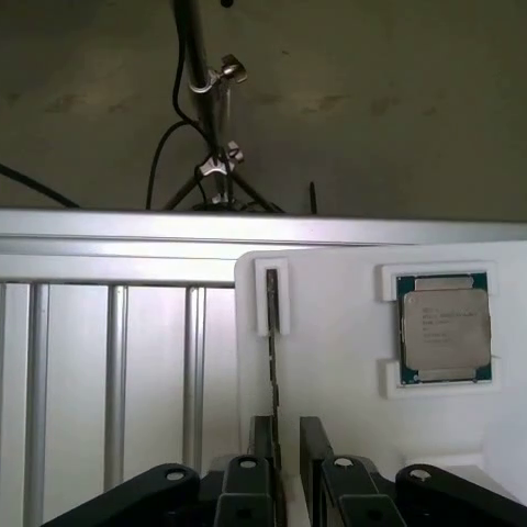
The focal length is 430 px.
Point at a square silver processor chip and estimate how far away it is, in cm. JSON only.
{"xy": [445, 321], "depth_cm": 20.6}
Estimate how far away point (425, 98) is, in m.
1.132
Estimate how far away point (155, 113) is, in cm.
109.4
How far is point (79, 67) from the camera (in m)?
1.096
